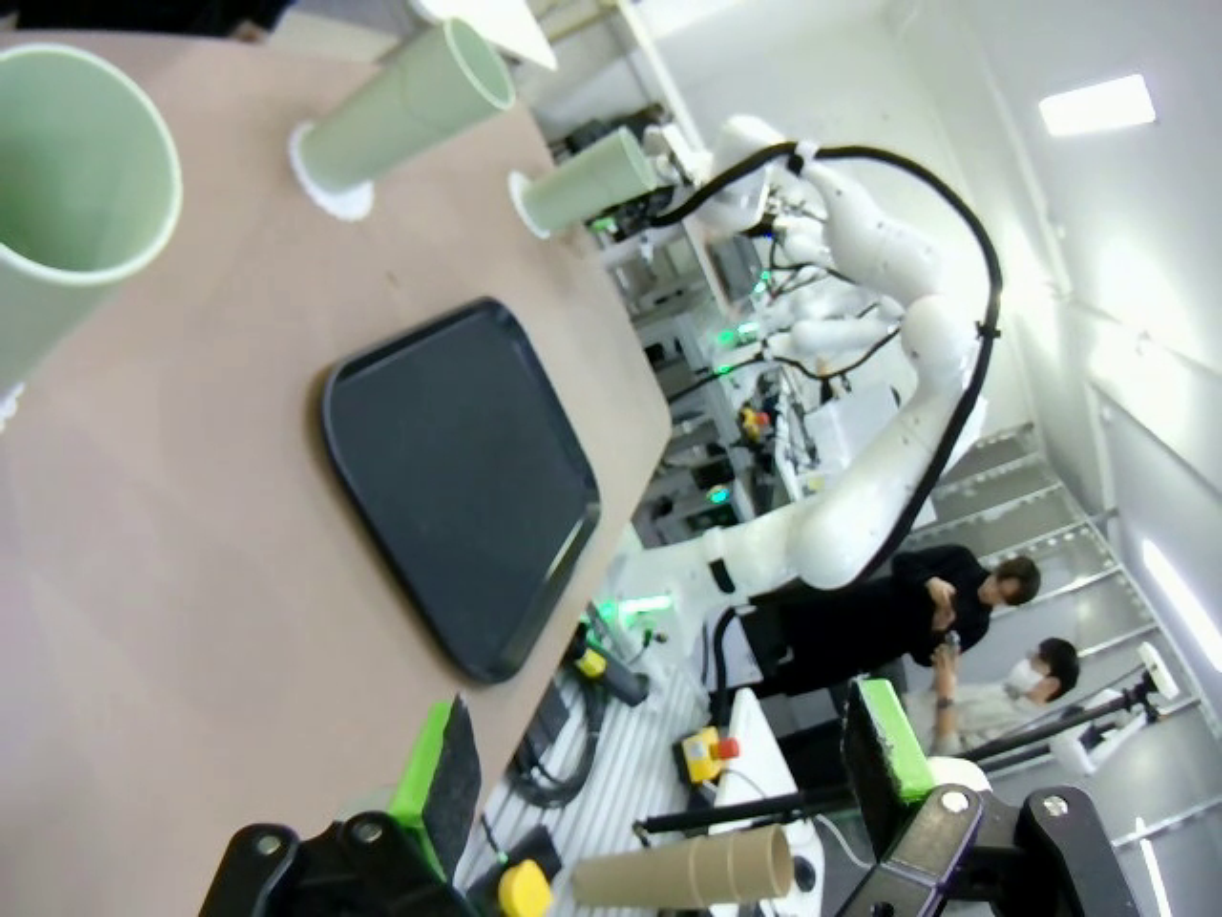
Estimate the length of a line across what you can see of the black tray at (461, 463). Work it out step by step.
Physical span ≈ 26.4 cm
Opposite edges: (397, 338), (544, 623)
Span in the image = √((544 − 397)² + (623 − 338)²) = 321 px
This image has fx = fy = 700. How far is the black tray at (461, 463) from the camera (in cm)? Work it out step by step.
Depth = focal length × physical span ÷ span in the image = 700 × 26.4 ÷ 321 = 57.6 cm
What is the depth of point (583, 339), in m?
0.904
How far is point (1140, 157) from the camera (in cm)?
211.6
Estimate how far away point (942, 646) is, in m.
2.208
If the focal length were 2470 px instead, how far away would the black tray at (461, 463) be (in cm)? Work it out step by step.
Depth = focal length × physical span ÷ span in the image = 2470 × 26.4 ÷ 321 = 203.1 cm
